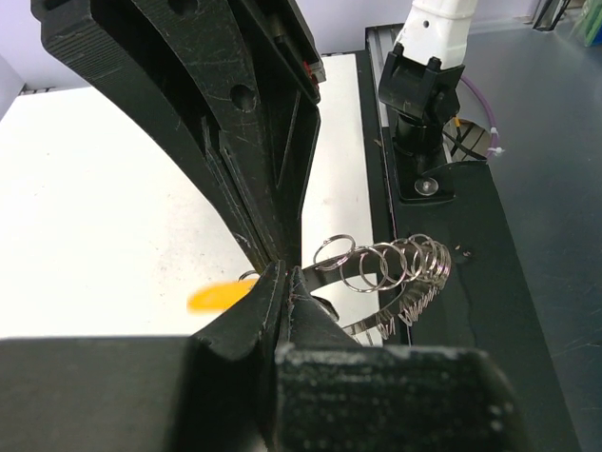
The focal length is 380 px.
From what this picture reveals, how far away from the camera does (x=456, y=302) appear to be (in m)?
0.41

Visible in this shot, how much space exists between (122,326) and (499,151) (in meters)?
0.54

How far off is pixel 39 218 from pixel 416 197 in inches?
22.25

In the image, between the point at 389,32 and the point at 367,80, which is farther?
the point at 389,32

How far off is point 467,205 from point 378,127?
18.4 cm

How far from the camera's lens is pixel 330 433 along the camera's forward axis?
2.9 cm

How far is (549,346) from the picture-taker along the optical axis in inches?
14.88

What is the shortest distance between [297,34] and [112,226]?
0.48 meters

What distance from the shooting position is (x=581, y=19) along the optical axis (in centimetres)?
60.8

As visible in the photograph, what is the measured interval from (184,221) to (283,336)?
1.565 feet

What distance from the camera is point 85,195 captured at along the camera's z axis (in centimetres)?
58.7

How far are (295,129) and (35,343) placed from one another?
0.15 m

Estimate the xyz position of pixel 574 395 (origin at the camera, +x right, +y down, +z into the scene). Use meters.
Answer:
(0.261, 0.161, 0.353)

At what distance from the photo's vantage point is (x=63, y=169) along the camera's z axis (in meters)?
0.63

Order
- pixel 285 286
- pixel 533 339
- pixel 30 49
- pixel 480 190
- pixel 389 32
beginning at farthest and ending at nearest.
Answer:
1. pixel 30 49
2. pixel 389 32
3. pixel 480 190
4. pixel 533 339
5. pixel 285 286

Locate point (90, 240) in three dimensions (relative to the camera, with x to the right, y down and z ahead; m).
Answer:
(-0.304, 0.021, 0.535)

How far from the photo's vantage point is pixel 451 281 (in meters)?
0.43

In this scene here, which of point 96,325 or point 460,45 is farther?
point 96,325

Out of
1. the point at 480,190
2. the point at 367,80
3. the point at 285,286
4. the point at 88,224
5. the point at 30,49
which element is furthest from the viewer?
the point at 30,49

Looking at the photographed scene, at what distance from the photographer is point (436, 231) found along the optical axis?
1.523 ft

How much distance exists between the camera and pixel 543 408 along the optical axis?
0.35 m

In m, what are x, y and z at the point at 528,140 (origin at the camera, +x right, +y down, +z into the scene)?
(0.318, -0.120, 0.521)

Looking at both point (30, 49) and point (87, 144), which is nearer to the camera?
point (87, 144)
